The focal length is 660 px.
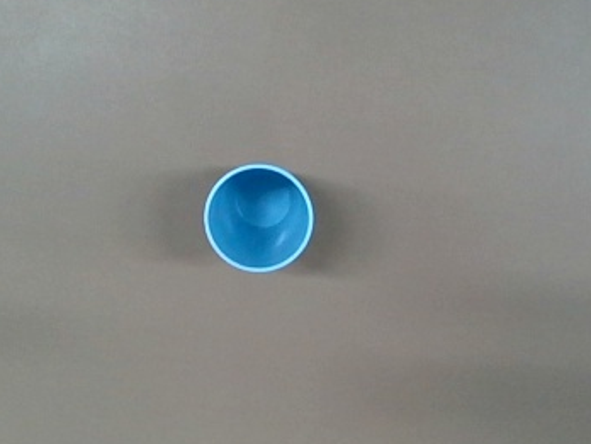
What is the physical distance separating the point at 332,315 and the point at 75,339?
0.239 meters

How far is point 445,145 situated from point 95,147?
0.995 feet

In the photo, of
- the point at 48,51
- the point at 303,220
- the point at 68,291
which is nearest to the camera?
the point at 303,220

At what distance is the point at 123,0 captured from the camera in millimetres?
553

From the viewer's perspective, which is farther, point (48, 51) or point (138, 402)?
point (138, 402)

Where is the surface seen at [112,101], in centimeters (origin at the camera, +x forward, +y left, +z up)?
(56.8, 15.6, 10.3)

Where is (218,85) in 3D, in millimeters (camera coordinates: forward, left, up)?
(564, 66, 115)

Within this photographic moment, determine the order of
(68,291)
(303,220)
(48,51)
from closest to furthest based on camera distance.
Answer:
(303,220) < (48,51) < (68,291)

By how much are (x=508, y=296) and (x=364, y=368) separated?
14.7cm

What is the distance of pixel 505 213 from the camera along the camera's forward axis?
579mm

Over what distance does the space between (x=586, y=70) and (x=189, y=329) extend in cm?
41.4

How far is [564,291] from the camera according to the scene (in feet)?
1.938

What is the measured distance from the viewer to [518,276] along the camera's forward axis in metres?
0.589

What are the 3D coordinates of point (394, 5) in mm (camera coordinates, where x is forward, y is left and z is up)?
(551, -82, 178)

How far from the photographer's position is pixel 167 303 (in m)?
0.598

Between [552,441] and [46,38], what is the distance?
0.586 meters

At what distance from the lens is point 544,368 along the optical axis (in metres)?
0.604

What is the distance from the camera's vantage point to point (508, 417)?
2.011 ft

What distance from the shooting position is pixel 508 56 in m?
0.556

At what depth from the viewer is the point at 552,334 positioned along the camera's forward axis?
59.8 cm

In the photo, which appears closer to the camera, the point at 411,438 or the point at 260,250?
the point at 260,250

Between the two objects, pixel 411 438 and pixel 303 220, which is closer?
pixel 303 220

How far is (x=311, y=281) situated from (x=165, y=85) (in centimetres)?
21.2
